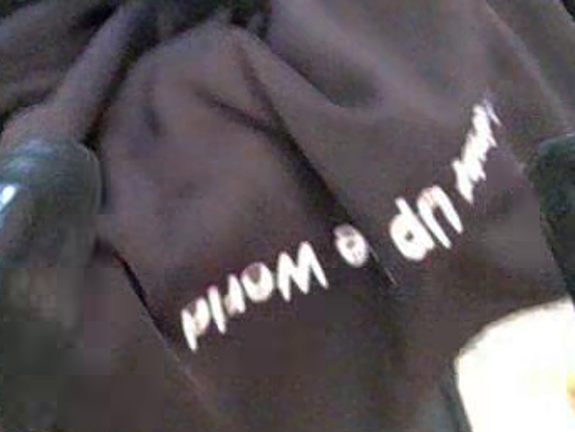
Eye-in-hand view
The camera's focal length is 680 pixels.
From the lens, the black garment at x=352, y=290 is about 16 centimeters away.
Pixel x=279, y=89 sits 15 centimeters from the camera.
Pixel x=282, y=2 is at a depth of 16 centimeters.
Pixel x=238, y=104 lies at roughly 16 centimeters from the camera.
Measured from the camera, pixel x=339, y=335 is 16 centimeters away.
